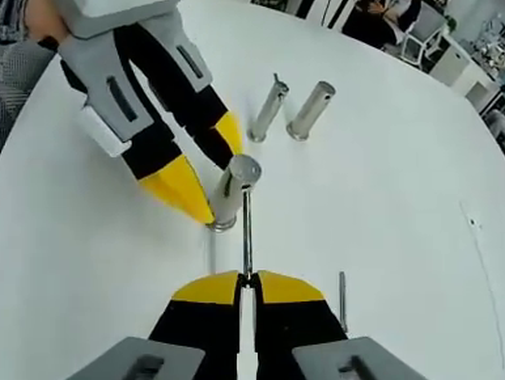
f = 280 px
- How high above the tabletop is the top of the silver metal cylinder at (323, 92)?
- 6.4 centimeters
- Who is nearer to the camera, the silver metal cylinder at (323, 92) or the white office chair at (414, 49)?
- the silver metal cylinder
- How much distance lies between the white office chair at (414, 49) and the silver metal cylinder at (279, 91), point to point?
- 250.2 centimeters
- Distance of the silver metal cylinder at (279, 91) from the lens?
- 21.8 centimeters
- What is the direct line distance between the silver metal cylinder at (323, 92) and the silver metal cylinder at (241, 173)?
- 13.4 centimeters
